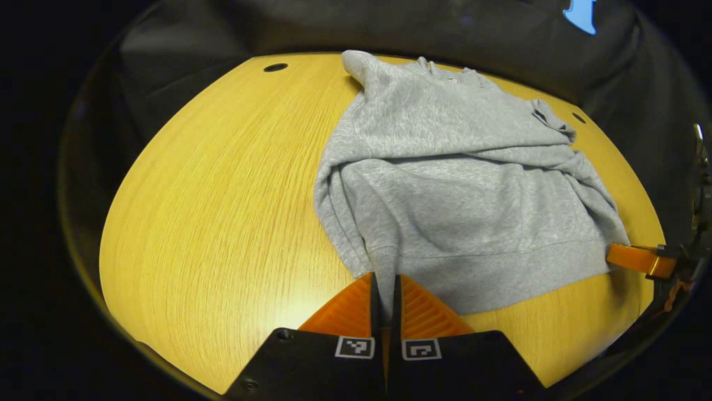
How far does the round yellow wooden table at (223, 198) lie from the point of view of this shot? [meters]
Around 0.185 meters
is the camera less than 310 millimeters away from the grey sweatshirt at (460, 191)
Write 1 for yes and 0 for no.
1
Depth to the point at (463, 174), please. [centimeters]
Around 19.2 centimeters
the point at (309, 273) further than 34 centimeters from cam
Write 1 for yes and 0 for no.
0
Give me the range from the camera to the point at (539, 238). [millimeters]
Around 146 millimeters
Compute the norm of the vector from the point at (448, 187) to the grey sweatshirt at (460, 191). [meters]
Around 0.011 meters
